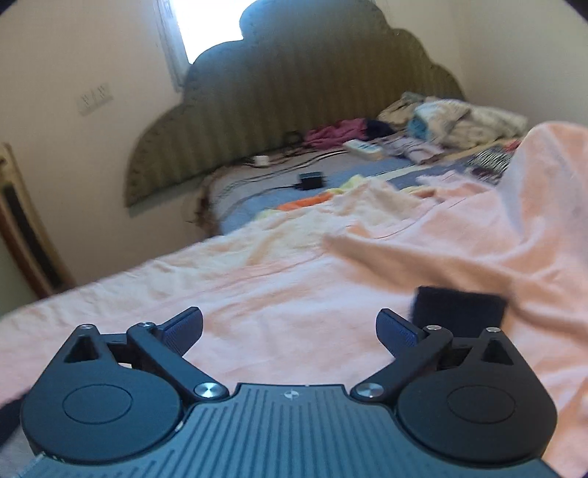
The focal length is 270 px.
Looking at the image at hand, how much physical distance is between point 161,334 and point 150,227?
118.2 centimetres

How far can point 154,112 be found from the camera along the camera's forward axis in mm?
943

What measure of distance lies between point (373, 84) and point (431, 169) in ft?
2.63

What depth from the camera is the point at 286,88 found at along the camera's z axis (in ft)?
3.44

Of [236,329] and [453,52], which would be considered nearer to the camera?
[236,329]

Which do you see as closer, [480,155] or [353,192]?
[353,192]

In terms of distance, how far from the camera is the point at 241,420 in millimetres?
46

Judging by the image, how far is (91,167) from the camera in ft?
2.99

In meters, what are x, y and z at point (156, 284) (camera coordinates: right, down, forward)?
(-0.220, 0.064, 0.407)

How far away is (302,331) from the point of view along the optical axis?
255mm

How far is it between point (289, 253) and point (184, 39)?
1.11 m

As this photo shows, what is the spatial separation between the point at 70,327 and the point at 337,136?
1049 millimetres

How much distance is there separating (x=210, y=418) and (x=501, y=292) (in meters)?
0.27

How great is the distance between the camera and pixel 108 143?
0.91 meters

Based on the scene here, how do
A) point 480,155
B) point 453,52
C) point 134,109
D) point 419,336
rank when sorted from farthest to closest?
point 453,52 > point 134,109 > point 480,155 > point 419,336

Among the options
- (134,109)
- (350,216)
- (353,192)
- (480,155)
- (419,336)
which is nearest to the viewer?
(419,336)

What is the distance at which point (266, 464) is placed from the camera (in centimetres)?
3.6

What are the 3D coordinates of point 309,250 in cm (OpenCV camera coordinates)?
(2.6, 0.7, 36.9)

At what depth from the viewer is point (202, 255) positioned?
1.463 ft

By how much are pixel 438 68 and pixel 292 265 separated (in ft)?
5.48

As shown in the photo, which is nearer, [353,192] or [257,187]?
[353,192]

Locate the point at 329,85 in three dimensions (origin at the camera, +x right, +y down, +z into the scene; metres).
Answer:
(0.178, -0.733, 1.101)

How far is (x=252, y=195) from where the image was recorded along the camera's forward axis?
71.2 cm
